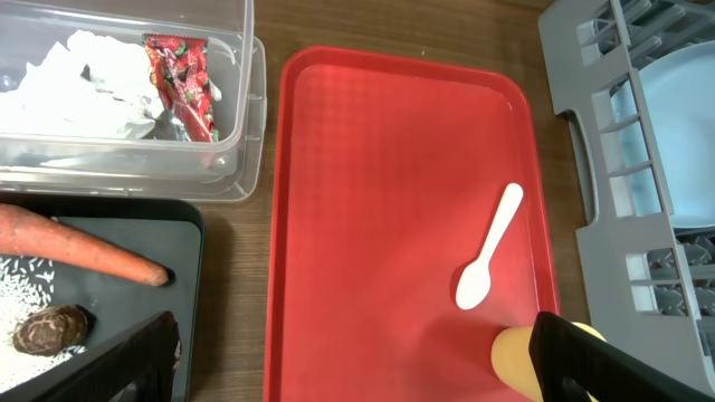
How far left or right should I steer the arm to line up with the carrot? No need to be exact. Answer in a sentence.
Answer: The sideways correction needed to align the end effector with the carrot is 247 mm left.
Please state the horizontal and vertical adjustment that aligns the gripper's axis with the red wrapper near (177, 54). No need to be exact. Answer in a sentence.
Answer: The alignment correction needed for the red wrapper near (177, 54) in the gripper's own frame is 166 mm left and 49 mm up.
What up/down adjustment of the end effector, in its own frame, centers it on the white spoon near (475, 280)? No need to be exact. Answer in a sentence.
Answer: In the gripper's frame, the vertical correction needed to align with the white spoon near (475, 280) is 167 mm down.
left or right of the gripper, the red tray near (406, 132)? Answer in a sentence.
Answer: Relative to the end effector, the red tray falls on the right.
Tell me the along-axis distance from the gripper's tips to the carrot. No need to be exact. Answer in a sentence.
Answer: Measured along the approach axis, the fingertips are short of the carrot by 163 mm.
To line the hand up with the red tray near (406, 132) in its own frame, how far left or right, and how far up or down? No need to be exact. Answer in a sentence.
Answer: To line the gripper up with the red tray near (406, 132) in its own frame, it should move 54 mm right and 37 mm down.
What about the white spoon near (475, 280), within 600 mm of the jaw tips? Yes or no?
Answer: yes
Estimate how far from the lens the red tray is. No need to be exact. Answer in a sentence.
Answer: Along the camera's viewing axis, the red tray is 409 mm out.
